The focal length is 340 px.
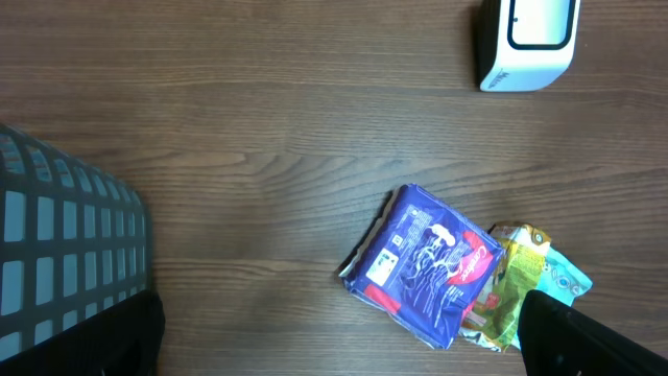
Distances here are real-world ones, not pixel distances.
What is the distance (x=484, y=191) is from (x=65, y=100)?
51.6 cm

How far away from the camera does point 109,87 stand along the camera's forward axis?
1.323 ft

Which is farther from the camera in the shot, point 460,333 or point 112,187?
point 460,333

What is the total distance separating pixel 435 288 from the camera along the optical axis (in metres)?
0.339

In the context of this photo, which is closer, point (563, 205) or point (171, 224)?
point (171, 224)

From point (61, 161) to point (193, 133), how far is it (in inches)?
7.01

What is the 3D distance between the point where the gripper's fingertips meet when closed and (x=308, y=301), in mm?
309

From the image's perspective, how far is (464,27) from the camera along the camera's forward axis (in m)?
0.440

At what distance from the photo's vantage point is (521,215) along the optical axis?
41.5 cm

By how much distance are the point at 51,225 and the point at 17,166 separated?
0.040m

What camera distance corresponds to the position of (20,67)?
40.0 centimetres

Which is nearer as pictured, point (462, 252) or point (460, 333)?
point (462, 252)

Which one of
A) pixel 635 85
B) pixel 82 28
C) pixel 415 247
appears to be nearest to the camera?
pixel 415 247

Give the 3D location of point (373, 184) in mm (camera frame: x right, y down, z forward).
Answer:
(44, -6, 408)

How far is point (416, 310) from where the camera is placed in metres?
0.334

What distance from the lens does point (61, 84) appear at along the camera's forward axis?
1.313 ft

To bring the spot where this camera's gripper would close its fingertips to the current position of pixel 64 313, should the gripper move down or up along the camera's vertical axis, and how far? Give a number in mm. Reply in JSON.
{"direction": "down", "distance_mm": 45}

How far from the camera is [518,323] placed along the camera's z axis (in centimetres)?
8.7

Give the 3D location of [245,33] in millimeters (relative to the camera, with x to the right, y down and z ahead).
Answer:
(-113, -194, 421)

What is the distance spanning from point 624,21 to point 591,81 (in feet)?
0.336

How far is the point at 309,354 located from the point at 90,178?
28.0cm

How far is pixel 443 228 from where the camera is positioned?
1.141ft

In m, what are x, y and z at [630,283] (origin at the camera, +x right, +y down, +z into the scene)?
(0.363, 0.116, 0.413)

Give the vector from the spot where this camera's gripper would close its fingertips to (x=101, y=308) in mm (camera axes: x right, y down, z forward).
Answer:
(-176, 56, 158)

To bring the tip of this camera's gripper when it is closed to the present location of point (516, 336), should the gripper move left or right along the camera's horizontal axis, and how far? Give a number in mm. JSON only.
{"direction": "right", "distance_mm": 48}

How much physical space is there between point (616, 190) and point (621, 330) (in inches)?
6.71

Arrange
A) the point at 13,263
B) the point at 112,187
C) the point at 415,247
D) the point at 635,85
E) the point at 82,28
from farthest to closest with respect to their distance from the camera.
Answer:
the point at 635,85 → the point at 82,28 → the point at 415,247 → the point at 112,187 → the point at 13,263
